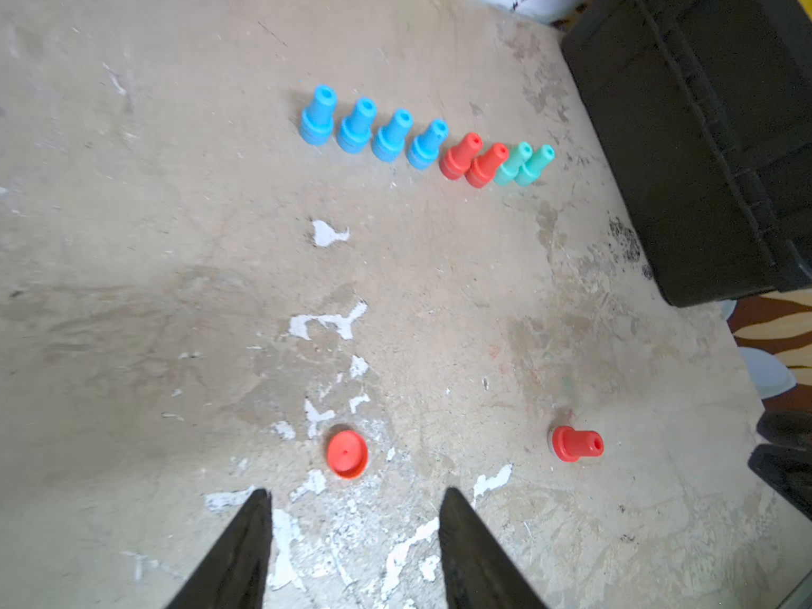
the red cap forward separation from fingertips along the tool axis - 0.10m
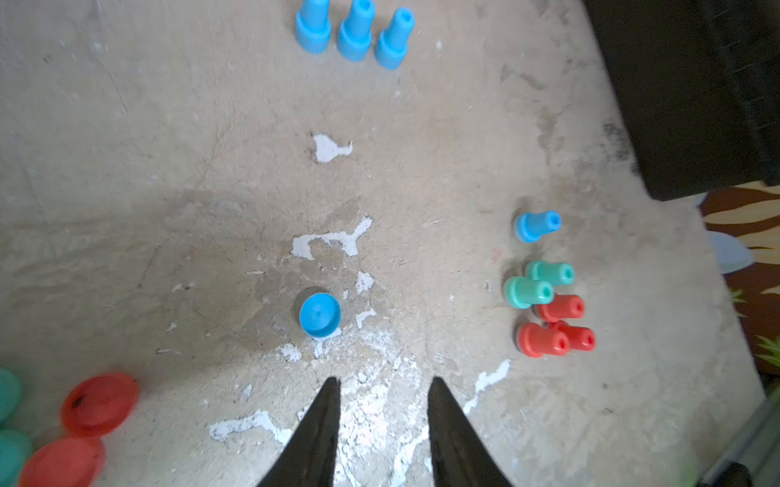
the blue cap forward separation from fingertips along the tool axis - 0.08m
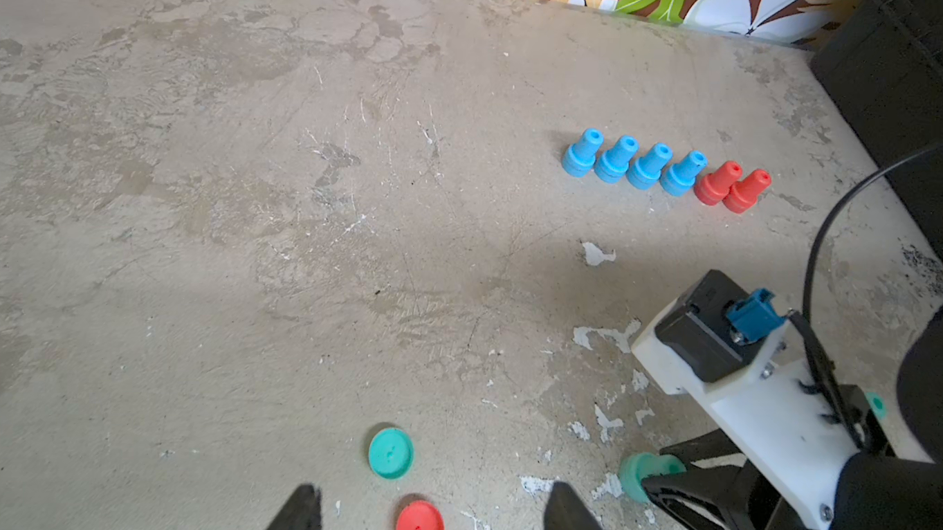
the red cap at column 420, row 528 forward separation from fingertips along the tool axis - 0.10m
